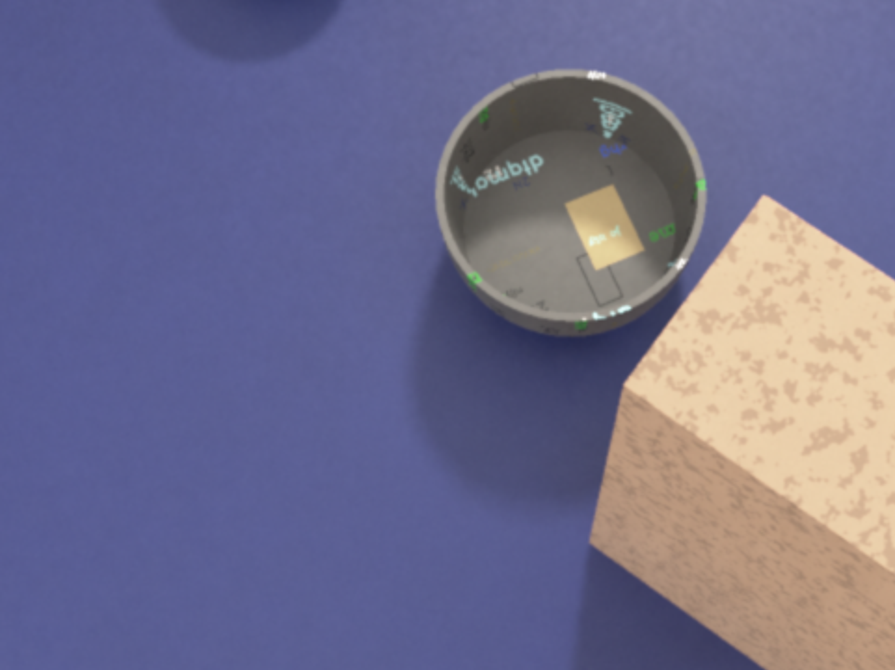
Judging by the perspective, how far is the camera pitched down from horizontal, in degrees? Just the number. 73
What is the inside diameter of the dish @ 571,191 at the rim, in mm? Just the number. 68
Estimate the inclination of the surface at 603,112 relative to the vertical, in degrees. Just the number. 10
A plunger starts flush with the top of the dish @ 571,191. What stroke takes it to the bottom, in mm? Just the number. 26
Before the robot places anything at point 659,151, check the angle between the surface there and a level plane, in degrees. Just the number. 78
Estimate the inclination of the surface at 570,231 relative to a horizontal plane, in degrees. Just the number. 0
